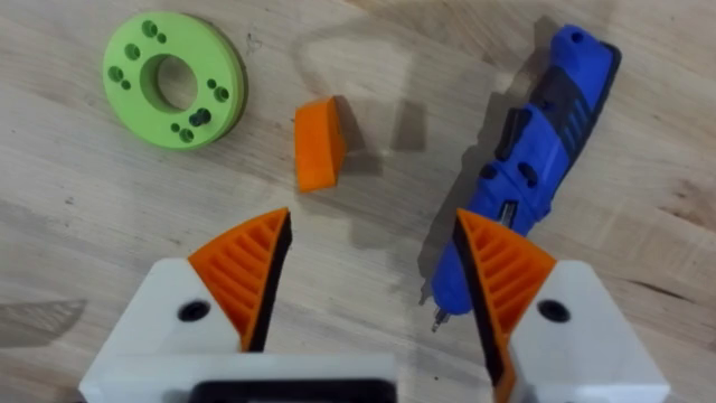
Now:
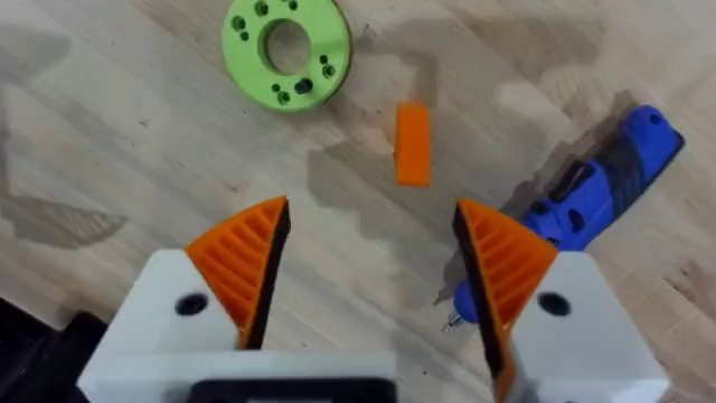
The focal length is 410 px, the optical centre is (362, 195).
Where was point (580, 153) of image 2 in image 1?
[518, 99]
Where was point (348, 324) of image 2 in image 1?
[339, 347]
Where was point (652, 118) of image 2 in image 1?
[574, 37]
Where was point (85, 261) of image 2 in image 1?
[62, 353]
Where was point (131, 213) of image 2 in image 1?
[88, 293]
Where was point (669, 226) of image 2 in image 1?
[645, 149]
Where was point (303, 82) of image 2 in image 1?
[199, 113]
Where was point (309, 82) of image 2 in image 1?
[206, 111]
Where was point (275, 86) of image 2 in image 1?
[174, 126]
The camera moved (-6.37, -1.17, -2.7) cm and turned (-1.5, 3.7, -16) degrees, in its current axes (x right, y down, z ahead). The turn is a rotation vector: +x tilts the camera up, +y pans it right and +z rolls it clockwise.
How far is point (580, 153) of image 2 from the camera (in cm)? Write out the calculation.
Match in image 1: (518, 99)
Lens distortion: small
With the camera's turn undone = (518, 99) rotated by (1.5, -3.7, 16) degrees = (511, 133)
Parallax in x = 511 - 580 = -69 px
Pixels from centre = 511 - 362 = 149 px
Depth = (focal length · move right - pixels from centre · move ahead) / parallax = (410 · (-6.37) - 149 · (-2.7)) / (-69) = (-2611.7 - (-402.3)) / (-69) = -2209.4 / (-69) = 32.0 cm
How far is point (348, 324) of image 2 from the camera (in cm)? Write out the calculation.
Match in image 1: (339, 347)
Lens distortion: small
With the camera's turn undone = (339, 347) rotated by (1.5, -3.7, 16) degrees = (273, 320)
Parallax in x = 273 - 348 = -75 px
Pixels from centre = 273 - 362 = -89 px
Depth = (focal length · move right - pixels from centre · move ahead) / parallax = (410 · (-6.37) - (-89) · (-2.7)) / (-75) = (-2611.7 - 240.3) / (-75) = -2852 / (-75) = 38.0 cm
